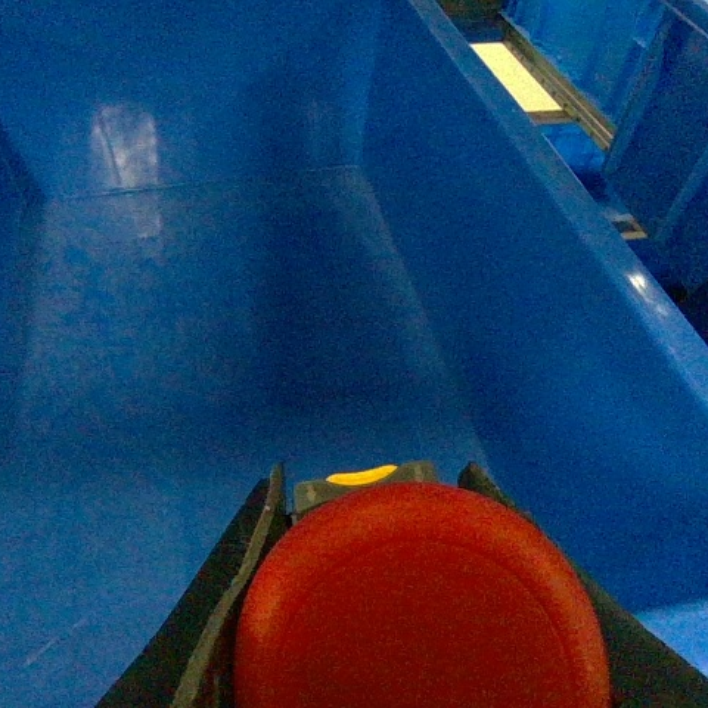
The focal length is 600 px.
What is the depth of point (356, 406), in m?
0.40
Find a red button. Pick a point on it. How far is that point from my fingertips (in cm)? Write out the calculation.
Where the fingertips would meet: pixel (370, 500), depth ≈ 10.0 cm
Red button: pixel (422, 605), depth ≈ 6.2 cm
Ahead = object depth − fingertip depth = 6.2 − 10.0 = -3.8 cm
Right of the fingertips ≈ 0.2 cm
Down from the fingertips ≈ 0.2 cm
Distance = √(ahead² + right² + down²) = √((-3.8)² + 0.2² + 0.2²) = 3.8 cm
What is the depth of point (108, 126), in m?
0.49
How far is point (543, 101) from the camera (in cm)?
77.7
